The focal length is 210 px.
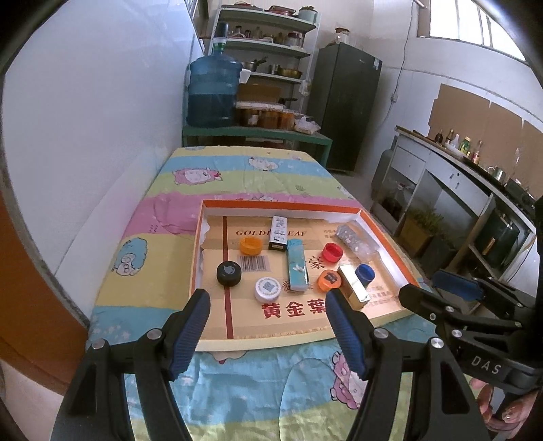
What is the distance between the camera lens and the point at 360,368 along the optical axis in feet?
0.204

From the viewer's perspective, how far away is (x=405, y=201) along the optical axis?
133.4cm

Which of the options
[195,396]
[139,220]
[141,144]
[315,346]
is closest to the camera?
[195,396]

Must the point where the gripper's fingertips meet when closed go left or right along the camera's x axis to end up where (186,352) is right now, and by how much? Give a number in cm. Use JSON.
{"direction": "left", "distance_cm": 3.5}

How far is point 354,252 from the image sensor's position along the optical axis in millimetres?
314

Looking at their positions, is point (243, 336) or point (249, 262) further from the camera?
point (249, 262)

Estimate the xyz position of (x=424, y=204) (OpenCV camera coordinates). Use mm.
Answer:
(1132, -239, 1196)

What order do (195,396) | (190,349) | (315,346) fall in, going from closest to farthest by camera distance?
(190,349)
(195,396)
(315,346)

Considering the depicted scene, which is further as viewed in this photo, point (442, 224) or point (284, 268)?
point (442, 224)

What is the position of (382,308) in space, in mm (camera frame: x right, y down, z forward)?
(153, 97, 240)

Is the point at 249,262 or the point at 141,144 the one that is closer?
the point at 249,262

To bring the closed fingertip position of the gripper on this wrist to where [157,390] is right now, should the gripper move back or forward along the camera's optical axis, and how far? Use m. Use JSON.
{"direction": "back", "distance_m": 0.087}

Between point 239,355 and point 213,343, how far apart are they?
0.115ft

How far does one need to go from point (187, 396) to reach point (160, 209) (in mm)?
302

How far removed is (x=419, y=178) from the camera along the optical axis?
3.532 ft

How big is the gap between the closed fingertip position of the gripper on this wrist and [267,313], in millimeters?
100

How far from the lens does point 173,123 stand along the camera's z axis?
0.642m

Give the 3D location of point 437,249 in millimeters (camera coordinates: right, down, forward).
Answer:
(1049, 80, 981)

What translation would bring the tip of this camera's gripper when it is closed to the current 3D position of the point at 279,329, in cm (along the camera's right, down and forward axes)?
(1.1, 6.2, 7.4)

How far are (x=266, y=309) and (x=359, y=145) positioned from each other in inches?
95.03

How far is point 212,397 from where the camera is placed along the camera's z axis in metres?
0.137

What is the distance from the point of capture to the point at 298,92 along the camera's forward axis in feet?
5.849

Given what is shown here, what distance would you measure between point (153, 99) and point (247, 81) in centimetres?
188.9

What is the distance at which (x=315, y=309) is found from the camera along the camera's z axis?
0.754ft

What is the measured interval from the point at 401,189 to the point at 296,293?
61.08 inches

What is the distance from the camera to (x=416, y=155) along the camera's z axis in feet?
3.462

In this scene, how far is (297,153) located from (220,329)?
685 mm
